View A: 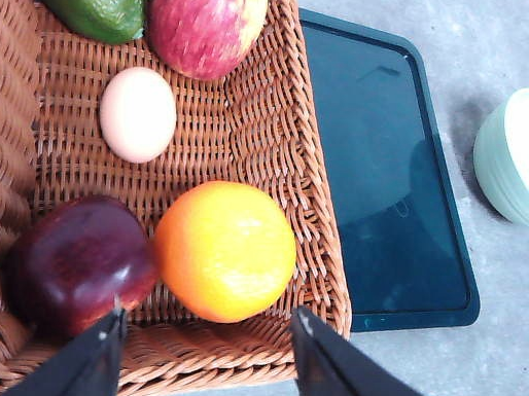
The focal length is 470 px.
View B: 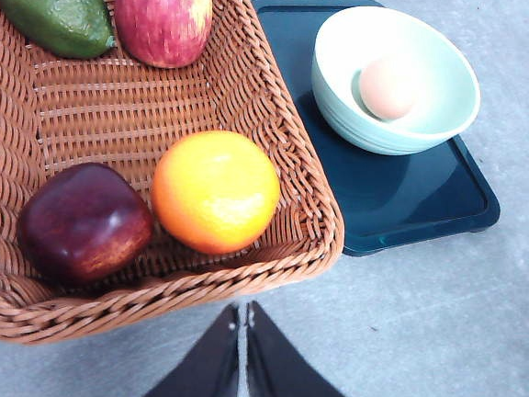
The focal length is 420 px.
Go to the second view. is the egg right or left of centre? Right.
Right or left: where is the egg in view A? Left.
